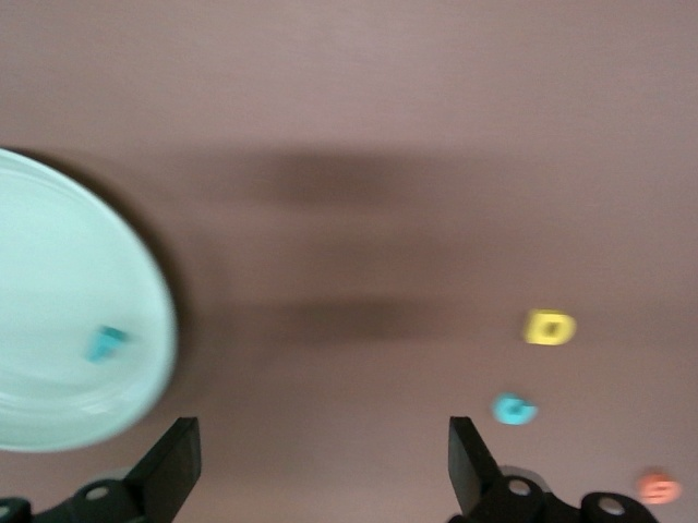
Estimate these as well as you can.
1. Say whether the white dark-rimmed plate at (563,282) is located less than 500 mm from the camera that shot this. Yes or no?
I don't see any white dark-rimmed plate in this image.
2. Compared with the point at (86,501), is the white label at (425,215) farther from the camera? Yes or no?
I don't see a white label.
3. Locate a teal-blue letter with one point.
(106,343)
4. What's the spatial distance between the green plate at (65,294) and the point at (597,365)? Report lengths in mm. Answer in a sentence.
The green plate at (65,294) and the point at (597,365) sit about 361 mm from each other.
